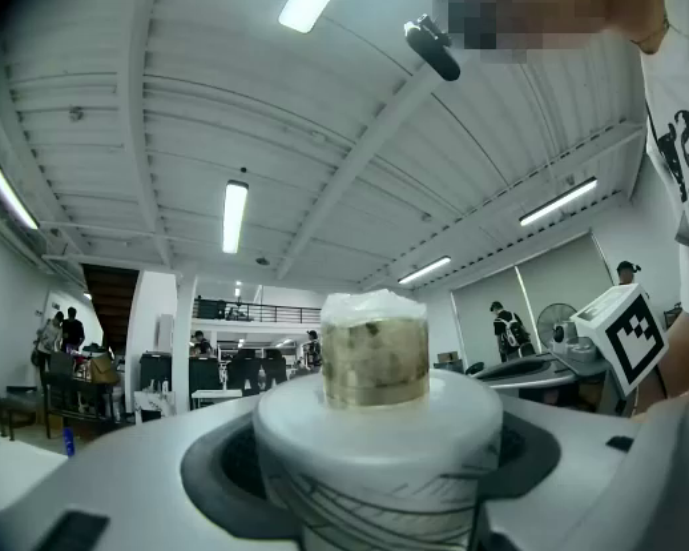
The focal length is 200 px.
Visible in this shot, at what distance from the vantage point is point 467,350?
14.848 ft

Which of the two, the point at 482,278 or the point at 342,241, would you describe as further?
the point at 482,278

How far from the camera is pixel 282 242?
10.988 ft

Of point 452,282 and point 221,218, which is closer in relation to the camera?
point 221,218

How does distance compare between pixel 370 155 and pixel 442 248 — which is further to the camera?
pixel 442 248

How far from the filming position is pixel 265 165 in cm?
198.7

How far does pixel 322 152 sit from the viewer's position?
74.88 inches

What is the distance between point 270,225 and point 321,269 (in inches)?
67.75

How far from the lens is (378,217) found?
288.3 cm

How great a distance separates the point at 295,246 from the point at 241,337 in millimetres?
8533

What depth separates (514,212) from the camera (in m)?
2.699

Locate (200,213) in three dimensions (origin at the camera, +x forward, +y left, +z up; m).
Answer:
(2.495, 1.979, 0.860)

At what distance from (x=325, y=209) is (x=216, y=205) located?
4.697 ft

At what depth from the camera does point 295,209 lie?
266.1 cm

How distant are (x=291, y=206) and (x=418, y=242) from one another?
2293 mm

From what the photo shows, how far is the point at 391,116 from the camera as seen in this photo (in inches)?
56.51

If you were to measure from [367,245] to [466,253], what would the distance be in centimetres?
236.7

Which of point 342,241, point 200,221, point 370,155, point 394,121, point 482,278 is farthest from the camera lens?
point 482,278

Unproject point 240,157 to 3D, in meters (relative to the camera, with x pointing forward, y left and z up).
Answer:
(1.853, 1.082, 1.196)

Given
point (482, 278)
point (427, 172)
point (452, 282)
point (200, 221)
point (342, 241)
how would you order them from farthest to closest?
point (452, 282) → point (482, 278) → point (342, 241) → point (200, 221) → point (427, 172)

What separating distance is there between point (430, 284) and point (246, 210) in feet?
17.037

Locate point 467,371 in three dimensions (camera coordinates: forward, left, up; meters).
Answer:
(3.879, -2.883, -2.294)

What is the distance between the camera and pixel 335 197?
7.436 feet
